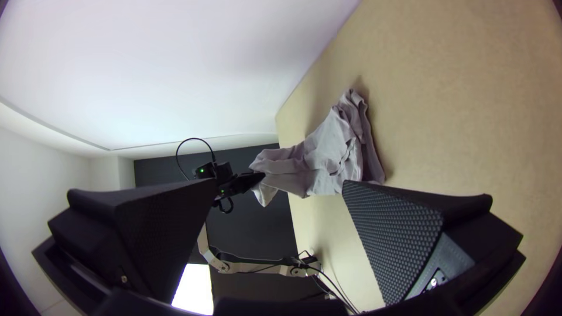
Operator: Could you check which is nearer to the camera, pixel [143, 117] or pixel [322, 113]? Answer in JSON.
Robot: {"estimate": "pixel [322, 113]"}
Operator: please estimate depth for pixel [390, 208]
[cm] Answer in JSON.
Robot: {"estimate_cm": 6.2}
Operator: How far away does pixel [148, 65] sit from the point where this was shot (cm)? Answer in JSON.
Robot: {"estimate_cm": 40.7}
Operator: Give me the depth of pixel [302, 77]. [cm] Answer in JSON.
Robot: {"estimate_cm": 64.5}
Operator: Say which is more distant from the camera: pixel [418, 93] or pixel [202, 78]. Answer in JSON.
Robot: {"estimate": "pixel [202, 78]"}
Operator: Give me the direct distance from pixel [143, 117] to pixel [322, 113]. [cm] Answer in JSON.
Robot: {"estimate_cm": 71.6}
